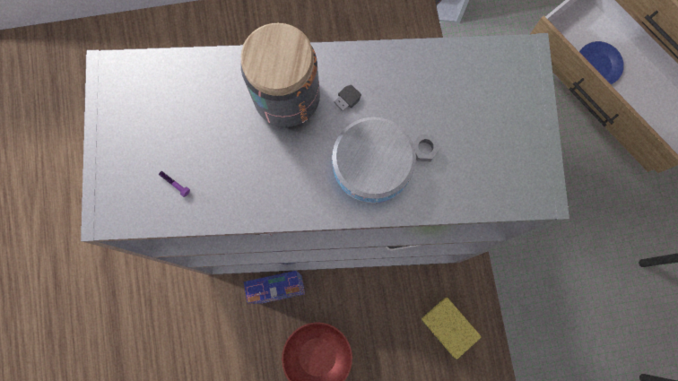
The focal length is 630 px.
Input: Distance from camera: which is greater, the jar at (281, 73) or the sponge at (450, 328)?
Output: The sponge.
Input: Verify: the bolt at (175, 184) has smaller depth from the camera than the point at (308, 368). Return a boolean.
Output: True
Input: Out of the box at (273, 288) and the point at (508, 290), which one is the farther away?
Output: The point at (508, 290).
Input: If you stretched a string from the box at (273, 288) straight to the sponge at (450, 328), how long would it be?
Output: 0.36 meters.
